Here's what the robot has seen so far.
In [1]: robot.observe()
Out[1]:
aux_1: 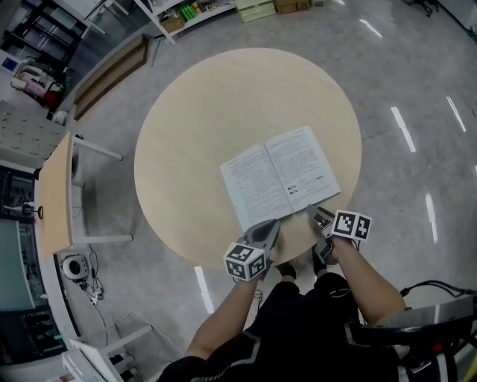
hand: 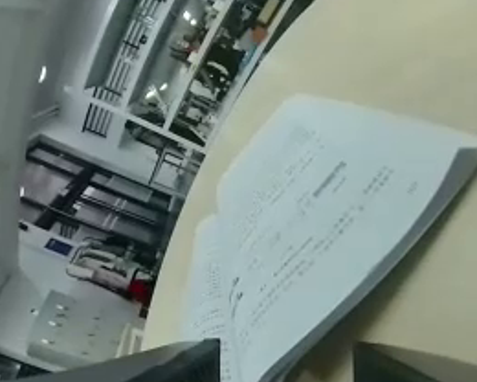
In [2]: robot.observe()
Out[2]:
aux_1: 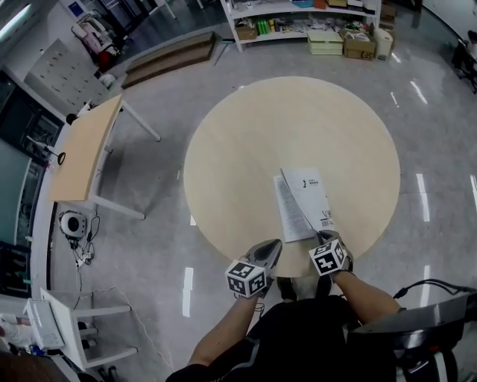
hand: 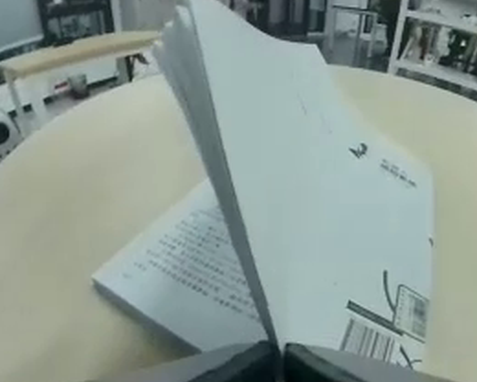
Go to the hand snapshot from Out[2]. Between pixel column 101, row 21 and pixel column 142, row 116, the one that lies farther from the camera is pixel column 101, row 21.
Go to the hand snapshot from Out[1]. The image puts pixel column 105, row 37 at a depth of 225 cm.
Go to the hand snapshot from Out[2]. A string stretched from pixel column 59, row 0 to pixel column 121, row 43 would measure 88 cm.
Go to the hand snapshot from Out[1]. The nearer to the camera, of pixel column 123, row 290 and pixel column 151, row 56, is pixel column 151, row 56.
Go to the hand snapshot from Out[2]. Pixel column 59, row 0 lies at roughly 163 cm from the camera.
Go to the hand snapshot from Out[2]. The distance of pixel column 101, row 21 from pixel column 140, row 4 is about 98 cm.
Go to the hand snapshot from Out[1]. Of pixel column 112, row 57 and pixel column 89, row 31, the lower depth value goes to pixel column 112, row 57.
